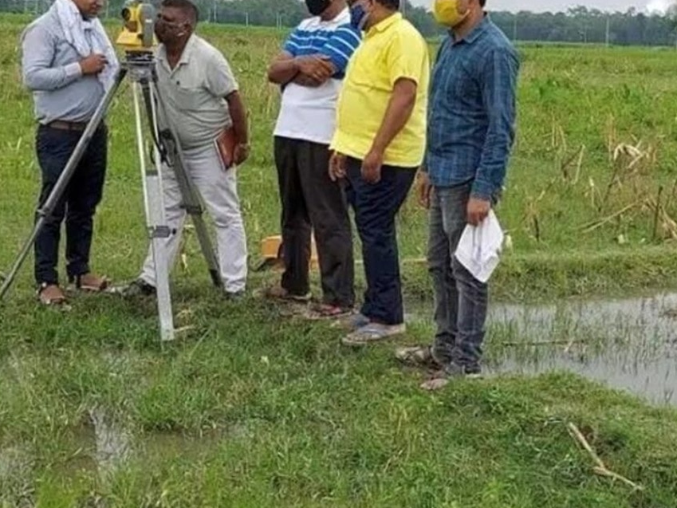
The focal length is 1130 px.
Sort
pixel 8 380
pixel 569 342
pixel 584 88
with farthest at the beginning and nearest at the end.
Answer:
pixel 584 88, pixel 569 342, pixel 8 380

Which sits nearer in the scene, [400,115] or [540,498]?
[540,498]

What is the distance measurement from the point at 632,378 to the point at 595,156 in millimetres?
6914

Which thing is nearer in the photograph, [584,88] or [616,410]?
[616,410]

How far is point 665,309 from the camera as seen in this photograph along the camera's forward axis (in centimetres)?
698

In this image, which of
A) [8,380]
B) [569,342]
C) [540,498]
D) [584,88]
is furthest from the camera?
[584,88]

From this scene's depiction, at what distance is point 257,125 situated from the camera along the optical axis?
1265cm

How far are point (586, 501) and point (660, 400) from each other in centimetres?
158

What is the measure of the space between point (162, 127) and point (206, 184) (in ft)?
1.37

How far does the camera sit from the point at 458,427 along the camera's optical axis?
4447mm

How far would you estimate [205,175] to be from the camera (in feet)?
19.3

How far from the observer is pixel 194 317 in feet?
19.0

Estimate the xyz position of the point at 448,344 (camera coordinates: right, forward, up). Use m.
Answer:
(0.51, 5.22, -0.41)

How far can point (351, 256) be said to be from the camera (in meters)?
5.83

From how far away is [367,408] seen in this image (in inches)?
182

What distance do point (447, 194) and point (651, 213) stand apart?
15.1ft

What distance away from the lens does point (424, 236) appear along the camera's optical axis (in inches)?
325

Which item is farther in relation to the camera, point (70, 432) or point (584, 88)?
point (584, 88)

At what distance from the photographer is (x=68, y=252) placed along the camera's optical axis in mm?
6209

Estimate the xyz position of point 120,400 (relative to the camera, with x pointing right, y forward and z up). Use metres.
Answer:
(-0.90, 4.64, -0.61)

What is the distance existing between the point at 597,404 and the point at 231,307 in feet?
6.90

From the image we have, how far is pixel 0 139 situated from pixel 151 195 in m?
6.22

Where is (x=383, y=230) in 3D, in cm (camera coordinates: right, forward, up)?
(21, 533, 11)
